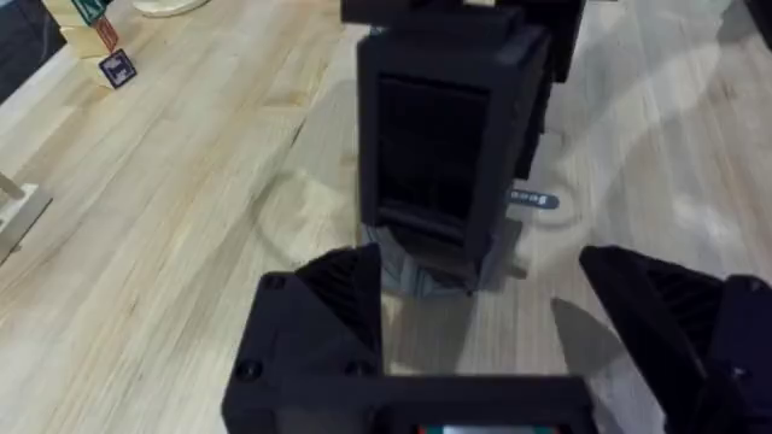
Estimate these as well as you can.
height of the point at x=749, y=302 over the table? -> Approximately 5.9 in.
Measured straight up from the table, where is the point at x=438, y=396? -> Approximately 5.7 in.
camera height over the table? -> Approximately 9.6 in.
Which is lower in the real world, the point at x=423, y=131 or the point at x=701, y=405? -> The point at x=701, y=405.
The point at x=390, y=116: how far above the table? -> Approximately 6.8 in.
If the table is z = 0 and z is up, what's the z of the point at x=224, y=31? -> Approximately 0.0 in.
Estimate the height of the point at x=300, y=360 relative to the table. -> Approximately 5.2 in.
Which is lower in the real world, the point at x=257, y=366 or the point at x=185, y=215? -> The point at x=185, y=215.
